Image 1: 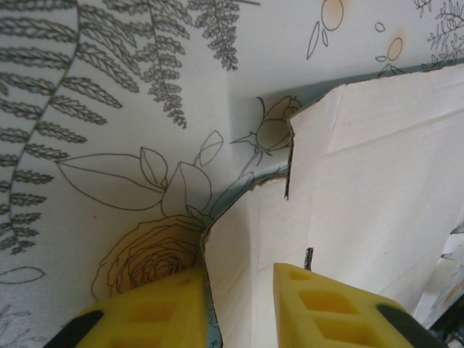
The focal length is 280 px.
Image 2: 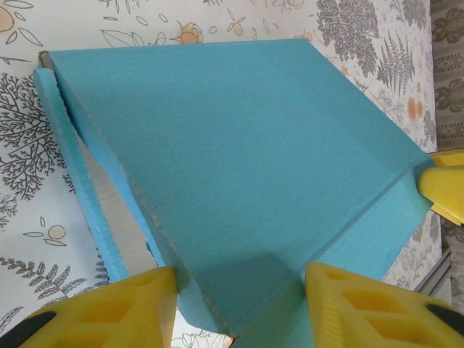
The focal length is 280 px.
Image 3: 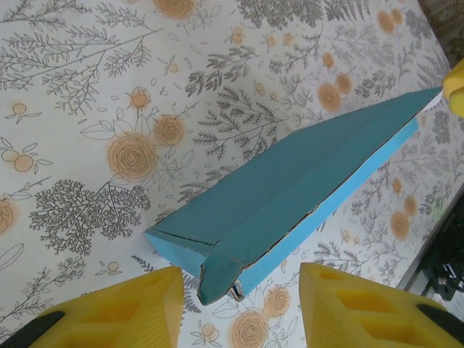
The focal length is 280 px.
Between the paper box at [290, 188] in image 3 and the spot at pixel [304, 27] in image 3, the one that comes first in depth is the paper box at [290, 188] in image 3.
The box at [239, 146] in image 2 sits 12.7 centimeters from the camera.
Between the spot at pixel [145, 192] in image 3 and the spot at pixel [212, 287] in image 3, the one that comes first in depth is the spot at pixel [212, 287] in image 3.
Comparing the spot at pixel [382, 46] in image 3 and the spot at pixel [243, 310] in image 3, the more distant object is the spot at pixel [382, 46] in image 3.
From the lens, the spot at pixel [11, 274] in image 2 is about 13.0 centimeters away.
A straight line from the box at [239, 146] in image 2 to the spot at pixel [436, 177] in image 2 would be 12.3 centimeters long.
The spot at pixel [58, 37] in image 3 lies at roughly 23.3 centimeters from the camera.
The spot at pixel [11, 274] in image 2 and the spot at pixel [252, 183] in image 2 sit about 12.0 centimeters from each other.
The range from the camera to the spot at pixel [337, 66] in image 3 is 38.8 centimeters.
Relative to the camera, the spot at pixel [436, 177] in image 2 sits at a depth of 16.4 centimeters.
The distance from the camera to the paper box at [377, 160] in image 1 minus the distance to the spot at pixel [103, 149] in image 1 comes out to 7.3 centimeters.
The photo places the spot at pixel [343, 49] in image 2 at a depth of 32.7 centimeters.
